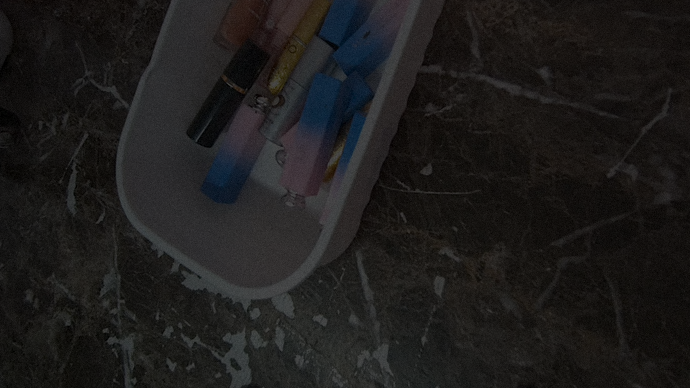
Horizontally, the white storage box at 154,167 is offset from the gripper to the left.
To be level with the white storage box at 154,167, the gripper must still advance 15 cm.
